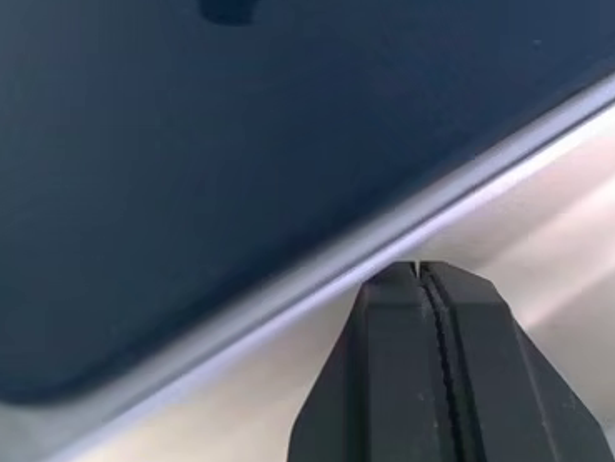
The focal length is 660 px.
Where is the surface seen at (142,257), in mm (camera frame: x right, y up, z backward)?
(-22, -4, -90)

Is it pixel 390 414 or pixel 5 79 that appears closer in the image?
pixel 390 414

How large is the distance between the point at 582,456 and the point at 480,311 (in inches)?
0.78

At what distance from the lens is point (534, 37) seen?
0.098m

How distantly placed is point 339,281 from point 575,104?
45 mm

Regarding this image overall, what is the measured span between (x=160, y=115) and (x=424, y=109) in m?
0.037

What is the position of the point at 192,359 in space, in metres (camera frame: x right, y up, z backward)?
(-0.015, -0.017, -0.087)

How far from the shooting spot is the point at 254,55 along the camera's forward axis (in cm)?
9.4

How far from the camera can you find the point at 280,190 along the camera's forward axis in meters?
0.091

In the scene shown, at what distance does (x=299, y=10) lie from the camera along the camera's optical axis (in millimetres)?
95

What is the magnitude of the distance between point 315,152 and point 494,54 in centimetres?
3.1

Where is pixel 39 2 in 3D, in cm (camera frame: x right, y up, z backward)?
(-3.7, 3.2, -9.5)

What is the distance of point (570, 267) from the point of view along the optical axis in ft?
0.398

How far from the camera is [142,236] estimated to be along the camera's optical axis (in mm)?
90

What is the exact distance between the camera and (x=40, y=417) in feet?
0.284

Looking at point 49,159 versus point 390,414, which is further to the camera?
point 49,159

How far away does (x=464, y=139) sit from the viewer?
95 mm

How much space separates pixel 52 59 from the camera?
9.4 centimetres

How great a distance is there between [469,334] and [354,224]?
0.027 metres

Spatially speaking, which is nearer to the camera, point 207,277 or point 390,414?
point 390,414
